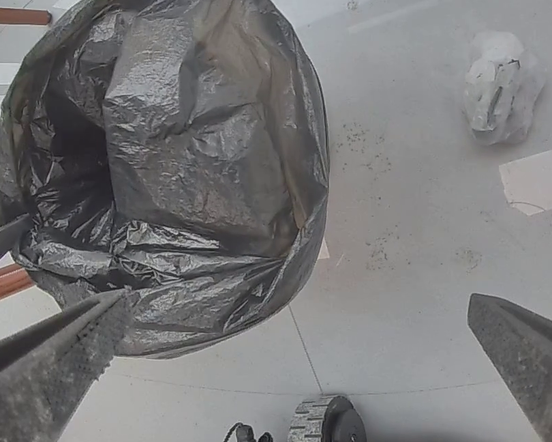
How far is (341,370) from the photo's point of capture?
0.507m

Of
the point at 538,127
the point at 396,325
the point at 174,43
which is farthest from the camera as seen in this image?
the point at 396,325

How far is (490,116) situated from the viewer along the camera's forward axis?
253 mm

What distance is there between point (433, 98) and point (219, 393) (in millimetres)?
584

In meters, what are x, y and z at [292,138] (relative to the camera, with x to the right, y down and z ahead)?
(0.009, -0.043, 0.183)

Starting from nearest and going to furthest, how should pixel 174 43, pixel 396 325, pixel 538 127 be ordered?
1. pixel 174 43
2. pixel 538 127
3. pixel 396 325

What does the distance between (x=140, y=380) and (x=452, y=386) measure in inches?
22.88

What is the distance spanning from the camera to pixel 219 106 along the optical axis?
0.170 meters

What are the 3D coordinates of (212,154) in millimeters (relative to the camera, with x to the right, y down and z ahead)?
(-32, -33, 175)

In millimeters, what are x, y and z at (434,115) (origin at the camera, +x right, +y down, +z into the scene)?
(171, -108, 345)

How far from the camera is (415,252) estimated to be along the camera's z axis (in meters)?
0.408

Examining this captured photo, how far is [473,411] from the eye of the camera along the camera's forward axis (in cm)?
45.7

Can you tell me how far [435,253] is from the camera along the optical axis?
0.400 meters

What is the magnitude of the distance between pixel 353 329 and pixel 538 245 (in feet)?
0.837

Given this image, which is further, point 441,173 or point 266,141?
point 441,173

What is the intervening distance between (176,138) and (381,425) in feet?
1.781

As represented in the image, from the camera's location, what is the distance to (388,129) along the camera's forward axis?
370mm

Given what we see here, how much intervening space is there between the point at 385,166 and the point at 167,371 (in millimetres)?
547

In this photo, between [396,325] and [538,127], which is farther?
[396,325]

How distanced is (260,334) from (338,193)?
0.255m

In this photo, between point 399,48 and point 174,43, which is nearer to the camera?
point 174,43

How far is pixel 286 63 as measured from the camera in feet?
0.578

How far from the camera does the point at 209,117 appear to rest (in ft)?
0.562
